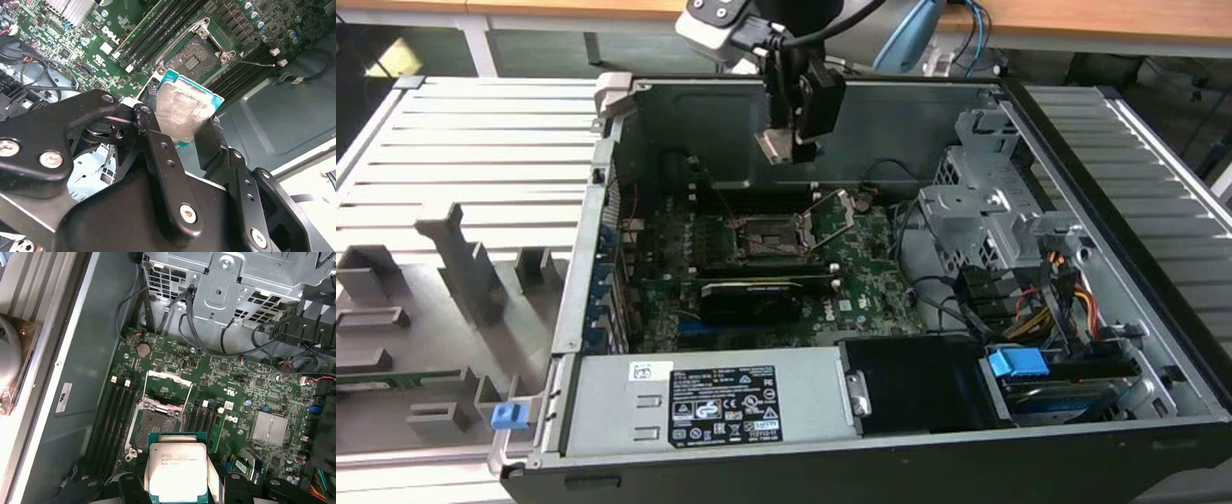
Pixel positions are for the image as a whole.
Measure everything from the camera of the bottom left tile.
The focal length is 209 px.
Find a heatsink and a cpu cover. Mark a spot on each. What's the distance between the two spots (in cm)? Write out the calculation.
Heatsink: at (271, 427), depth ≈ 29.9 cm
Cpu cover: at (169, 376), depth ≈ 31.5 cm
Difference in the image plane ≈ 16.4 cm
Depth difference = 31.5 − 29.9 = 1.6 cm
Straight-line distance = √(difference in the image plane² + depth difference²) = √(16.4² + 1.6²) = 16.5 cm
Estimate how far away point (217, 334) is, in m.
0.330
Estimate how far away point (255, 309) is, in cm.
28.9
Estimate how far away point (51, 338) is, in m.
0.169
